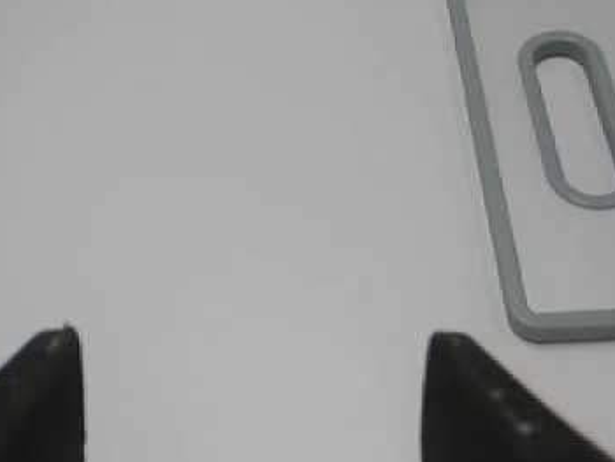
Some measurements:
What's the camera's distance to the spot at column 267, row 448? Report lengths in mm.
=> That's 351 mm.
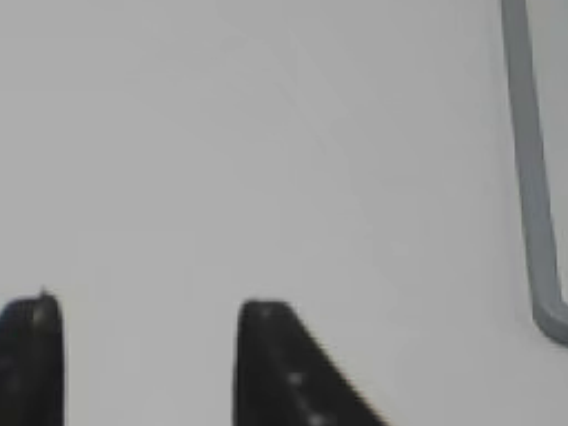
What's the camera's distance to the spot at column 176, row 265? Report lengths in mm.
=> That's 390 mm.
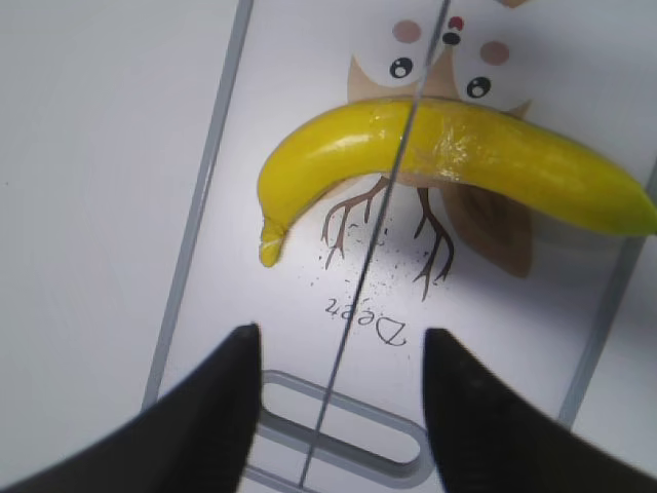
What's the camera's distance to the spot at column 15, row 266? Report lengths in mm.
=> That's 316 mm.
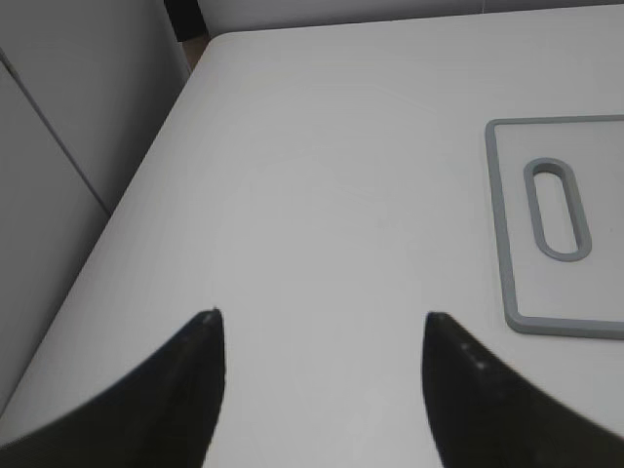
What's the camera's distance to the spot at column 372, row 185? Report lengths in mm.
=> That's 460 mm.
